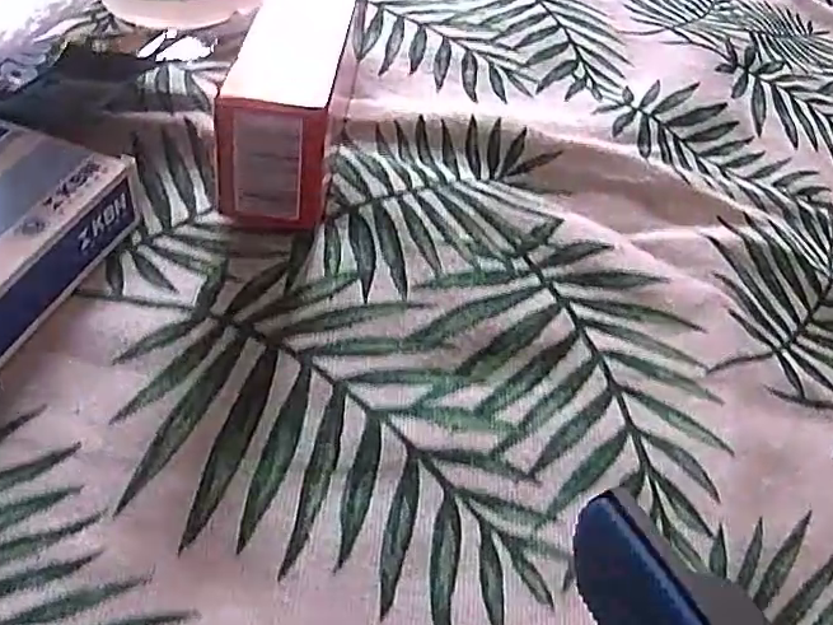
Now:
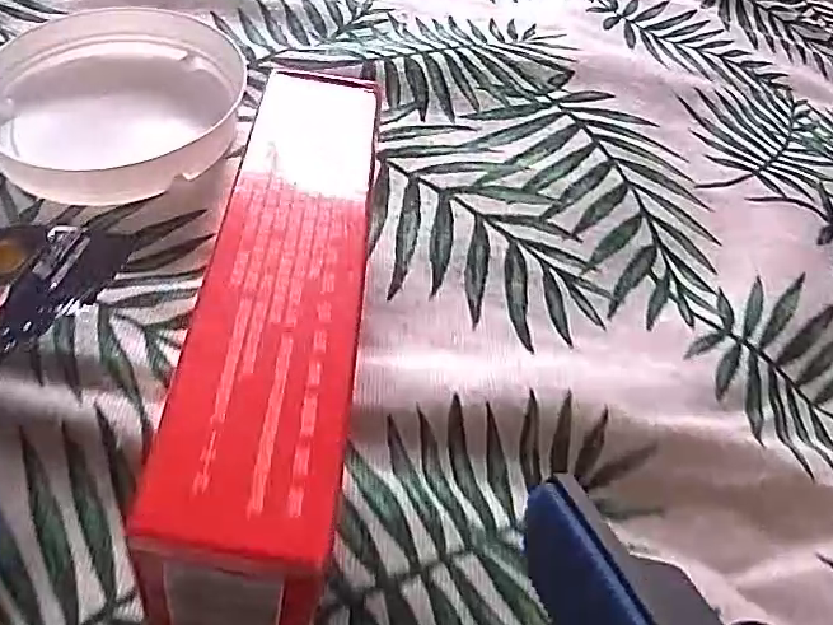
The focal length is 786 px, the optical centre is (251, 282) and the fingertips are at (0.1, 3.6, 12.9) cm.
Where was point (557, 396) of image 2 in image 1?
[491, 119]
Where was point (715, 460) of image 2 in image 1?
[609, 164]
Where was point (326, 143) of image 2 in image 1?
out of view
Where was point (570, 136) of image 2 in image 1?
out of view
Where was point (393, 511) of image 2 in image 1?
[378, 167]
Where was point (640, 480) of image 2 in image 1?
[551, 170]
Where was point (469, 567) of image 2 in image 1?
[428, 196]
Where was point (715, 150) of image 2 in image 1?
[638, 15]
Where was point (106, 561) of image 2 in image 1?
[189, 196]
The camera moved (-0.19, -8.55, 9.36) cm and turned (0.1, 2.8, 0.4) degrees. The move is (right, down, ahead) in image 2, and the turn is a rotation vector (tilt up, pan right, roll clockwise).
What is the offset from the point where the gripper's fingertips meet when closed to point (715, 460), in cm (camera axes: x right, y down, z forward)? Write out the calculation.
Same point in image 1: (609, 164)
Lens distortion: too large to triangulate
Depth ≈ 16.7 cm
Right of the camera ≈ 11.5 cm
Down from the camera ≈ 4.4 cm
Offset = (right, down, depth) − fingertips = (11.5, 4.4, 16.7) − (0.1, 3.6, 12.9) = (11.4, 0.8, 3.8) cm
Would closing now pinch that exact spot? no
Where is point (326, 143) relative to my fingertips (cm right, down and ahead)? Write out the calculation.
Same point in image 1: out of view, so can't triangulate
Depth ≈ 18.3 cm
Right of the camera = (x − centre x) × depth ÷ focal length = (326 − 251) × 18.3 ÷ 786 = 1.7 cm
Down from the camera = (y − centre y) × depth ÷ focal length = (143 − 282) × 18.3 ÷ 786 = -3.2 cm
Offset = (right, down, depth) − fingertips = (1.7, -3.2, 18.3) − (0.1, 3.6, 12.9) = (1.6, -6.8, 5.4) cm
Would closing now pinch that exact spot? no
